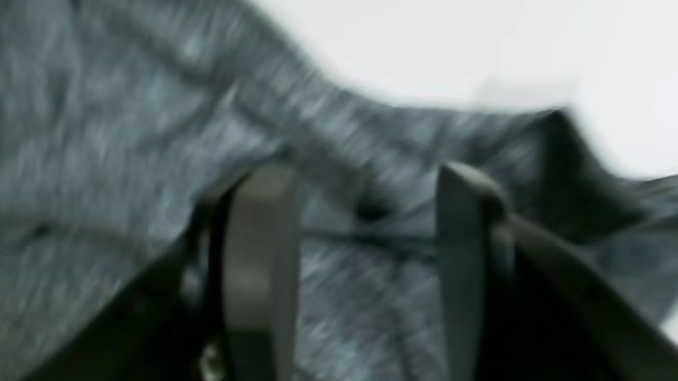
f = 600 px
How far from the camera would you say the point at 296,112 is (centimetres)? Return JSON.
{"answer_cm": 25.2}
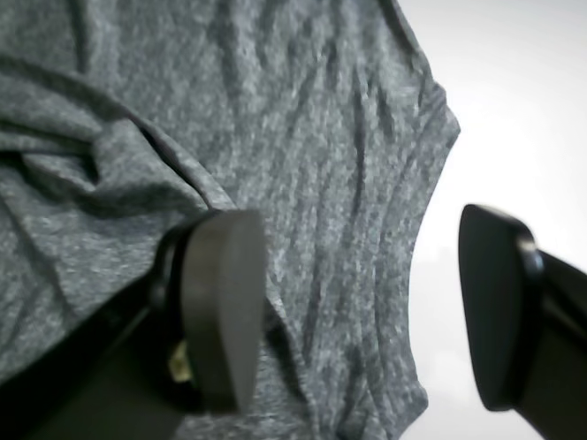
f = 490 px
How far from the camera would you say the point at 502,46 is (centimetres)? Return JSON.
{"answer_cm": 28.9}
